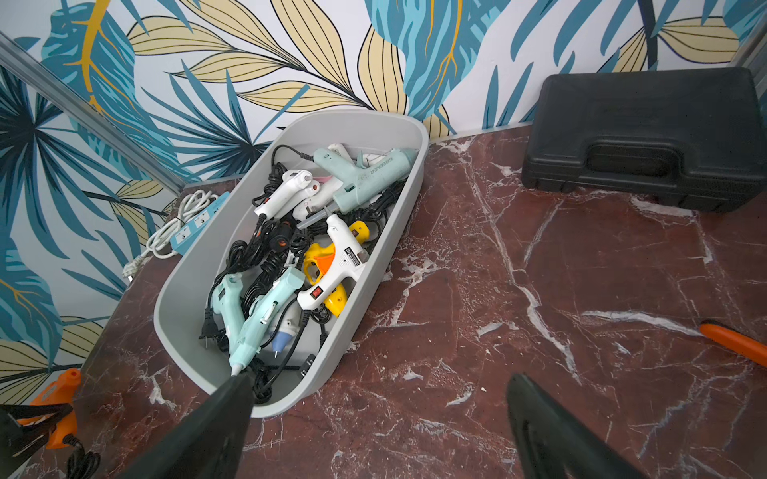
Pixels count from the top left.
[request] How far ahead of your fingertips is the white glue gun at (299,187), counting only the way the gripper faces, in cm?
[reply] 38.2
[request] Side offset from my fingertips to the white glue gun at (299,187), in cm? Use signs: + is right.
[reply] -13.5
